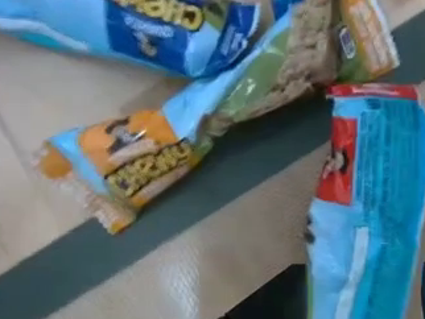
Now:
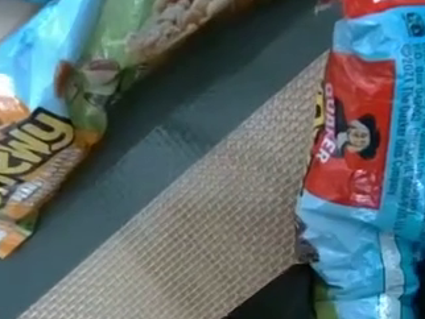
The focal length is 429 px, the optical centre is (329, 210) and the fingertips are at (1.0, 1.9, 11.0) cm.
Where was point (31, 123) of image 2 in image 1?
[176, 146]
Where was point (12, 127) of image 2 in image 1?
[165, 147]
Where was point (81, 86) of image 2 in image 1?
[206, 129]
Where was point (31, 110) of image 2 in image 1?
[179, 138]
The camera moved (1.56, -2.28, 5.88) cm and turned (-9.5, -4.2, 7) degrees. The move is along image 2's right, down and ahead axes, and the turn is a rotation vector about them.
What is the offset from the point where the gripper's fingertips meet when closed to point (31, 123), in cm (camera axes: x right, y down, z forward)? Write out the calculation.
In image 1: (176, 146)
Lens distortion: small
With the camera's turn undone = (176, 146) rotated by (9.5, 4.2, -7) degrees = (195, 91)
Disparity in x = 195 - 31 = 164 px
Pixels from centre = 195 - 329 = -134 px
Depth = (focal length * move right - pixels from centre * move ahead) / disparity = (429 * 1.56 - (-134) * 5.88) / 164 = (669.24 - (-787.92)) / 164 = 1457.16 / 164 = 8.9 cm
Right of the camera = (x - centre x) * depth / focal length = (31 - 329) * 8.9 / 429 = -6.2 cm
Down from the camera = (y - centre y) * depth / focal length = (123 - 210) * 8.9 / 429 = -1.8 cm
Offset = (right, down, depth) - fingertips = (-6.2, -1.8, 8.9) - (1.0, 1.9, 11.0) = (-7.2, -3.7, -2.1) cm
Would the fingertips close on that exact spot? no
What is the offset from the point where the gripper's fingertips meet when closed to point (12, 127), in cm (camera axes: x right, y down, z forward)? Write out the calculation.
In image 1: (165, 147)
Lens distortion: small
With the camera's turn undone = (165, 147) rotated by (9.5, 4.2, -7) degrees = (184, 94)
Disparity in x = 184 - 12 = 172 px
Pixels from centre = 184 - 329 = -145 px
Depth = (focal length * move right - pixels from centre * move ahead) / disparity = (429 * 1.56 - (-145) * 5.88) / 172 = (669.24 - (-852.6)) / 172 = 1521.84 / 172 = 8.8 cm
Right of the camera = (x - centre x) * depth / focal length = (12 - 329) * 8.8 / 429 = -6.5 cm
Down from the camera = (y - centre y) * depth / focal length = (127 - 210) * 8.8 / 429 = -1.7 cm
Offset = (right, down, depth) - fingertips = (-6.5, -1.7, 8.8) - (1.0, 1.9, 11.0) = (-7.5, -3.6, -2.2) cm
Would the fingertips close on that exact spot? no
